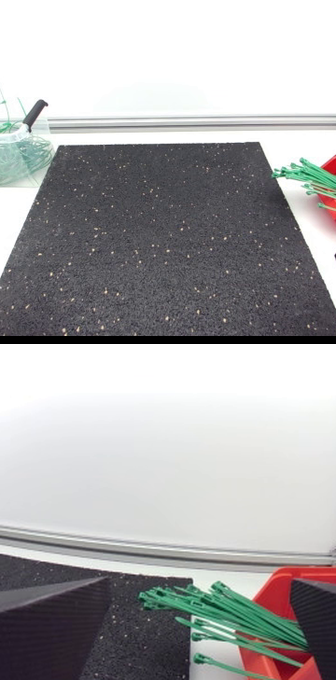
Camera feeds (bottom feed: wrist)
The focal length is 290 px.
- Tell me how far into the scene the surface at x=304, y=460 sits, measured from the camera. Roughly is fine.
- approx. 0.58 metres
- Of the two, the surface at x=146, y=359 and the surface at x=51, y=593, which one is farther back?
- the surface at x=146, y=359
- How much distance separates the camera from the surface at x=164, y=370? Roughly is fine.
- approx. 0.57 metres
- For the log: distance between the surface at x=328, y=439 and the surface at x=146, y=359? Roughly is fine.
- approx. 0.44 metres
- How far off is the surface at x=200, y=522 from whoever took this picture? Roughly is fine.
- approx. 0.63 metres
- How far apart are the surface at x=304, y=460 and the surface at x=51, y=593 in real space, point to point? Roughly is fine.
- approx. 0.62 metres
